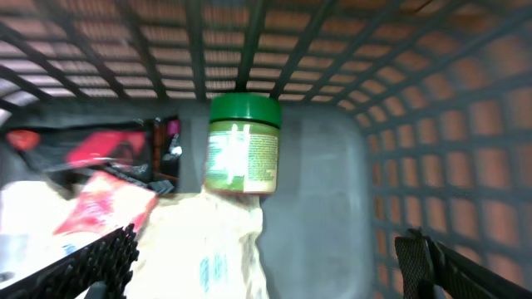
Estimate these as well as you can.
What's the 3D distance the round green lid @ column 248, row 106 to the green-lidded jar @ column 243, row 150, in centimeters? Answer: Just about 3.5 cm.
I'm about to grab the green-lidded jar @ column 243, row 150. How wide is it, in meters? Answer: Best guess: 0.057 m.
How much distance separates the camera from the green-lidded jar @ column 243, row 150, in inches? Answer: The green-lidded jar @ column 243, row 150 sits about 8.4 in away.
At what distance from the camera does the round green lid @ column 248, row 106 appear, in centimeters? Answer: 21.5 cm from the camera.
